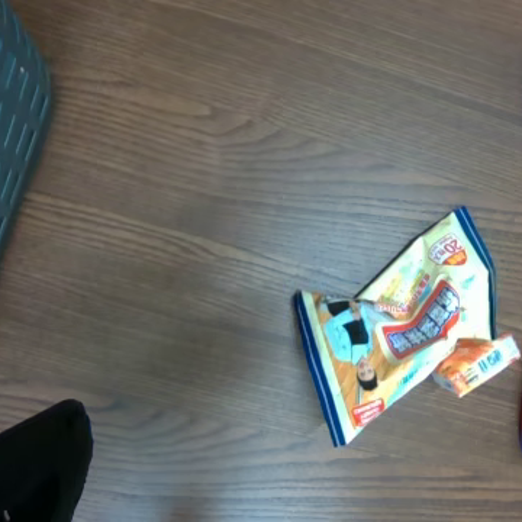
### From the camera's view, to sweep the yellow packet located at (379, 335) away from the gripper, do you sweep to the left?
no

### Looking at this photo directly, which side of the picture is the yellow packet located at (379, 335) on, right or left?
right

